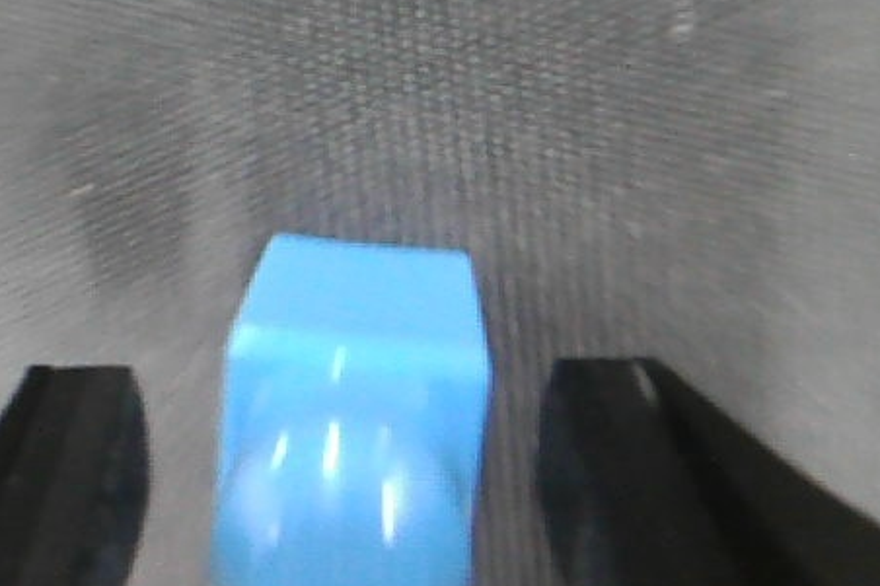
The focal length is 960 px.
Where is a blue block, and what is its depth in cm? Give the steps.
Pixel: (359, 365)
Edge pixels: (222, 442), (479, 466)
Span in the image = sqrt((479 - 222)**2 + (466 - 442)**2) = 258 px
Actual span ~ 2.9 cm
Depth = focal length * actual span / span in the image = 960 * 2.9 / 258 = 10.8 cm
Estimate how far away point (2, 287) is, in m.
0.153
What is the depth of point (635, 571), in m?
0.099
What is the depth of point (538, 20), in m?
0.134
